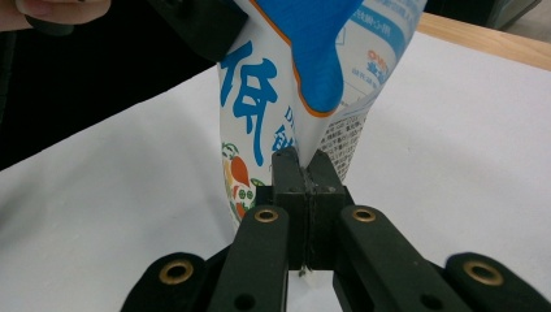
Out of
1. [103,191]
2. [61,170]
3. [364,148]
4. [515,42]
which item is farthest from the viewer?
[515,42]

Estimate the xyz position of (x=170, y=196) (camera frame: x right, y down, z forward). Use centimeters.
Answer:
(-8.6, 3.3, 23.4)

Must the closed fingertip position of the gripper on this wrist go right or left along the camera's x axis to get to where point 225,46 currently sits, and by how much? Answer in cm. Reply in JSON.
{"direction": "left", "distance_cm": 3.2}

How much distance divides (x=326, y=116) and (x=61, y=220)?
0.852 ft

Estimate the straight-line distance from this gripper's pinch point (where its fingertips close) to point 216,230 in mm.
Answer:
115

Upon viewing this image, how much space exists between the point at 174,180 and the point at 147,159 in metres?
0.05

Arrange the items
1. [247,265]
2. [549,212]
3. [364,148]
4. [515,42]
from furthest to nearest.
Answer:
[515,42]
[364,148]
[549,212]
[247,265]

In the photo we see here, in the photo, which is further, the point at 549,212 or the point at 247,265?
the point at 549,212

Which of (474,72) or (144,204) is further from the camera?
(474,72)

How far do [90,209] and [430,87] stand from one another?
326mm

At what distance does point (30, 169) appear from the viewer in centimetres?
29.1

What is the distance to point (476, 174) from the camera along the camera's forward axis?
0.20 meters

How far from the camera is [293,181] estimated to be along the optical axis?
8.6 centimetres

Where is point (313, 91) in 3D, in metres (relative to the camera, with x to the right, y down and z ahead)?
(0.011, -0.018, 0.079)

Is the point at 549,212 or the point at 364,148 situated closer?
the point at 549,212

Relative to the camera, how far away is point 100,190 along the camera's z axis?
25.3cm

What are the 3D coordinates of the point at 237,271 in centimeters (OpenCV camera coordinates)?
(-0.7, 2.2, 5.5)

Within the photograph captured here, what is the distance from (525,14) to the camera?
4.551ft

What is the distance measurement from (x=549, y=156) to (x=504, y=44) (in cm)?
18.7

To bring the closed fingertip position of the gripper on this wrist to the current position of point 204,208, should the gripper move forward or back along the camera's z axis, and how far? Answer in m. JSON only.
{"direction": "forward", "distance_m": 0.107}

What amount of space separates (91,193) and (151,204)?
68 millimetres

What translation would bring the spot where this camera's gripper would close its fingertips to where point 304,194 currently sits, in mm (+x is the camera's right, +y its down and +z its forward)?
(0, 2, -32)

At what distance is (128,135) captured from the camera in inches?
11.79

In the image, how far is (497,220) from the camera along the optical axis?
0.17m

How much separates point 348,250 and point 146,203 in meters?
0.21

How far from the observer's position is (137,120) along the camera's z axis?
314mm

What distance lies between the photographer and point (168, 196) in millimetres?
234
